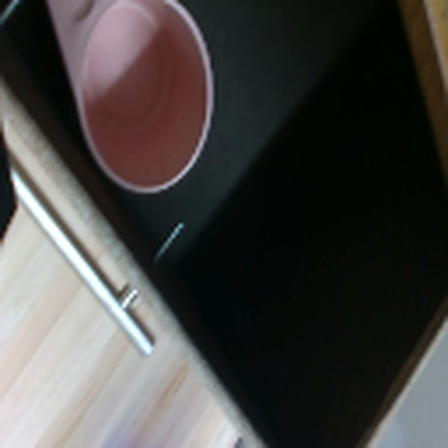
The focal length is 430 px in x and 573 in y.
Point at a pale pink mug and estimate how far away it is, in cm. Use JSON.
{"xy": [145, 92], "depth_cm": 28.3}
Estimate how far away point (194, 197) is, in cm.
34.0
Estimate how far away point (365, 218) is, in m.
0.332
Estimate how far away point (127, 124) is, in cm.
28.1
